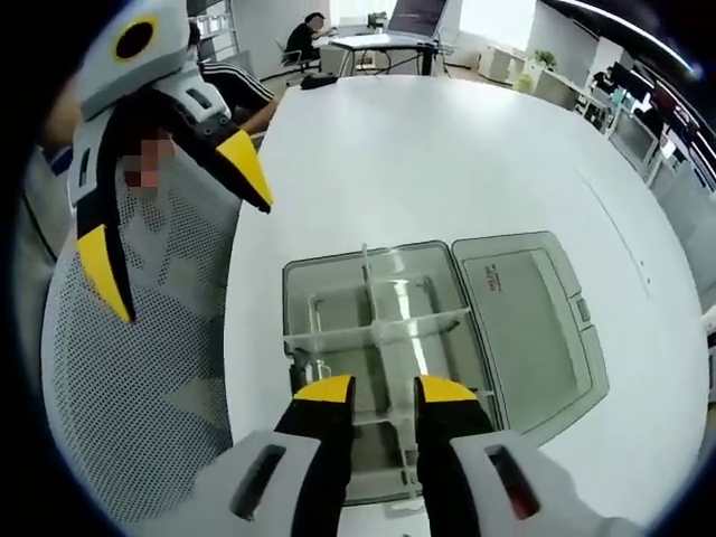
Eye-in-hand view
Between the dual guide fixture located at (369, 346) and pixel (557, 151), which is nearer the lens?
=> dual guide fixture located at (369, 346)
At what distance from the camera does the single round white table located at (470, 145) appear in cm? Digits only.
=> 30.5
what depth is pixel (455, 338) at
Use cm. Digits only.
=> 16.2
What's the z-distance of pixel (549, 263) from the camera in cm? Digits only.
=> 17.5
How far off is the single round white table located at (470, 145) from the dual guide fixture located at (369, 346) in cm? Digits only.
=> 32.0
Depth to pixel (525, 173), please. Use cm. Digits only.
=> 28.0
Find which of pixel (246, 235) and pixel (424, 246) lies farther from the camera.
=> pixel (246, 235)
